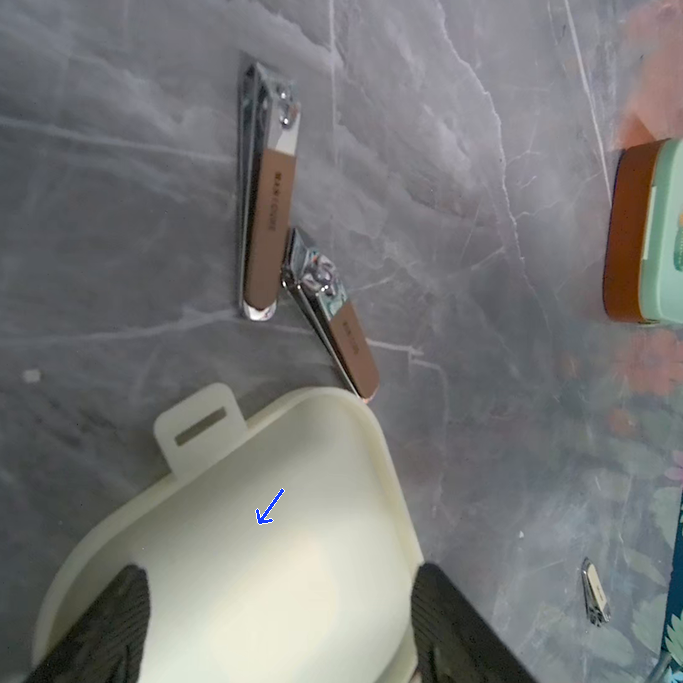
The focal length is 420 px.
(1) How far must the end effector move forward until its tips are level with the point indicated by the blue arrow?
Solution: 2.6 centimeters
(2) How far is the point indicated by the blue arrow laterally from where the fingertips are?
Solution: 0.8 centimeters left
